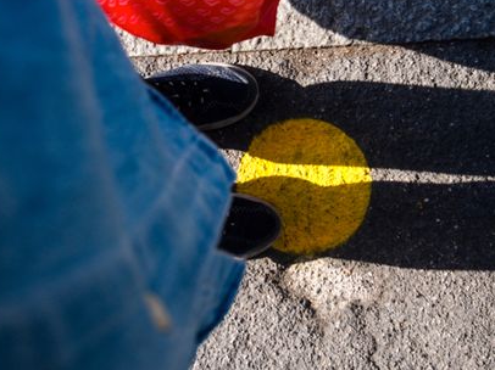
Input: What would you say the width of the yellow painted circle located at (309, 183) is? Measure in feet. Number only.
Output: 0.6
Input: How wide is the black shoe located at (209, 93) where the fingers would close on it? Measure in feet. Number only.
Output: 0.3
